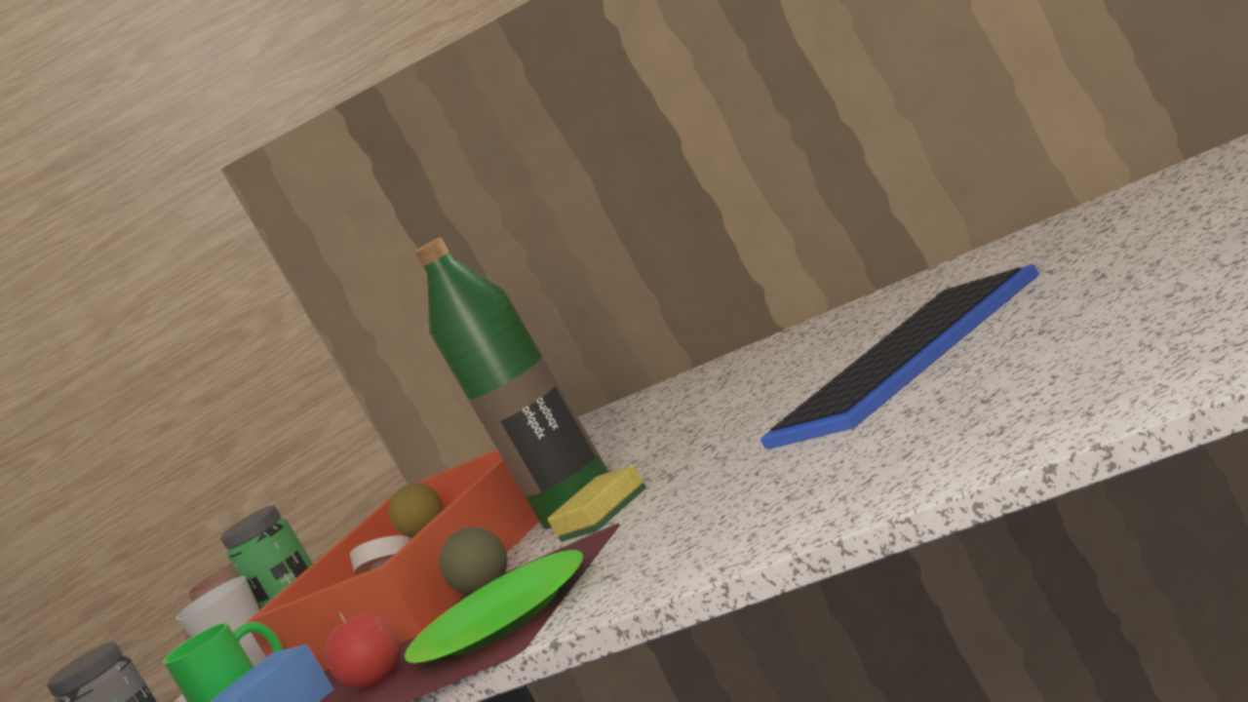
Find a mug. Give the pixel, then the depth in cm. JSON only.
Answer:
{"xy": [214, 660], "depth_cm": 258.0}

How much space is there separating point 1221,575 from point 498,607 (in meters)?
0.876

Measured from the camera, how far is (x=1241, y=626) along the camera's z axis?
2932mm

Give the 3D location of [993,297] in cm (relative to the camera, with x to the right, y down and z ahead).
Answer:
(35.4, -5.1, 256.9)

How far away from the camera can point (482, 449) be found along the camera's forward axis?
3290 mm

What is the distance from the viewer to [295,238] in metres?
3.283

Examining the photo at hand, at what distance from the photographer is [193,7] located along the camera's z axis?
4.945 metres

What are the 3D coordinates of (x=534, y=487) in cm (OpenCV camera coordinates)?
(-9.0, 13.8, 270.4)

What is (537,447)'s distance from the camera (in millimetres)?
2689

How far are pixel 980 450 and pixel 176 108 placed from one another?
3045 mm

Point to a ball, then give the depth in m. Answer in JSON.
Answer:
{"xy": [414, 508], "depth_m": 2.757}

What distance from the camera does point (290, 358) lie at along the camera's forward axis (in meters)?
4.999

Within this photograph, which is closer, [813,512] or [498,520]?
[813,512]

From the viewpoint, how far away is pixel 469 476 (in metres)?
2.855

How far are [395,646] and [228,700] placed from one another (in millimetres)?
171

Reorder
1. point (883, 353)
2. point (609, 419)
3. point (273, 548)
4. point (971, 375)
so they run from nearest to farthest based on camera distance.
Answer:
point (971, 375) → point (883, 353) → point (273, 548) → point (609, 419)

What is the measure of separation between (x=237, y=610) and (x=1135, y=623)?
995 millimetres

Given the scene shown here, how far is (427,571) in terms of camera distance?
261.6 centimetres

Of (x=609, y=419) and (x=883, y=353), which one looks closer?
(x=883, y=353)
